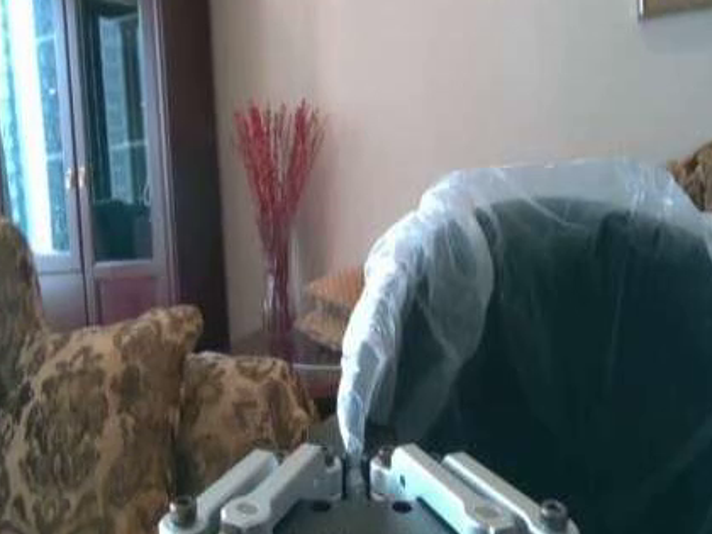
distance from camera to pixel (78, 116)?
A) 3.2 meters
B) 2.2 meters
B) 2.2 meters
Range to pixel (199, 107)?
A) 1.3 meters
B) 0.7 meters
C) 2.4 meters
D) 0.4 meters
C) 2.4 meters
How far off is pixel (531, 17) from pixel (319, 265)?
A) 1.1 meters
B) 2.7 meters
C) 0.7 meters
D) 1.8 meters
A) 1.1 meters
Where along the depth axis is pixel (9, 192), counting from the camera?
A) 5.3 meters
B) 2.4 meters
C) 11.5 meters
B) 2.4 meters
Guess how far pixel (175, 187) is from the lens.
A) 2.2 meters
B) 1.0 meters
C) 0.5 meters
A) 2.2 meters
